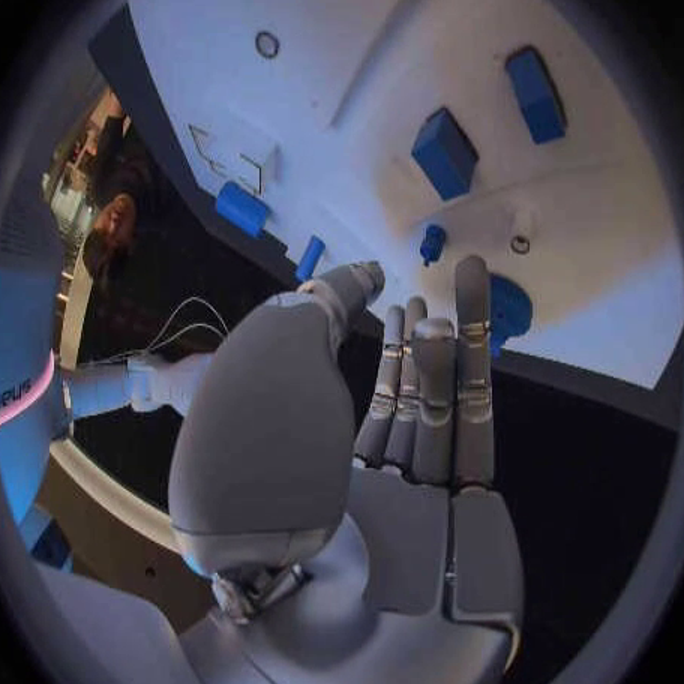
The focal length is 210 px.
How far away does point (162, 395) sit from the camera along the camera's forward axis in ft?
1.076

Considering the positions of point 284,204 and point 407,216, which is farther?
point 284,204

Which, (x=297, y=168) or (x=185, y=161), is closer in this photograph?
(x=297, y=168)

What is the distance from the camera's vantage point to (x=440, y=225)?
10.5 cm

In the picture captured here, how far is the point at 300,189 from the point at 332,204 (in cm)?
3.0

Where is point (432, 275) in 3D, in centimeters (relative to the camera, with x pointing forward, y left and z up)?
(15.1, -7.4, 4.4)

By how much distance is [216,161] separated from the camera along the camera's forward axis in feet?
0.400

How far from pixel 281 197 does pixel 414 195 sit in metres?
0.131

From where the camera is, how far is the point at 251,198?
0.614ft

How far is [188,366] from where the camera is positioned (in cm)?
33.7

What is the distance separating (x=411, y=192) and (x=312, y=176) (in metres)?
0.072

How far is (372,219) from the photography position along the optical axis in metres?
0.135

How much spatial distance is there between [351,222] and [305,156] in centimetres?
5.6

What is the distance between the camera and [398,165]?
0.085 metres

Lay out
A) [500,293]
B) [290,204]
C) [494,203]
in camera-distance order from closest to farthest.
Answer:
[494,203] < [500,293] < [290,204]

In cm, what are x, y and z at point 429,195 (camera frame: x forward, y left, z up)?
(9.0, -4.6, 6.2)

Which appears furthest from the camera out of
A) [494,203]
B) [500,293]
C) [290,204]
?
[290,204]

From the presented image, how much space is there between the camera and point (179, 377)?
12.97 inches

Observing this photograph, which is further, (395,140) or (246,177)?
(246,177)

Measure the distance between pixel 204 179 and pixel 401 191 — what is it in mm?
258

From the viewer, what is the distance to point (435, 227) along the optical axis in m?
0.108

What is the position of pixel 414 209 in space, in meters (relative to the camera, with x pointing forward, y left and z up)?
(0.104, -0.042, 0.062)

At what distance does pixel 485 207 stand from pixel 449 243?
3.7 centimetres
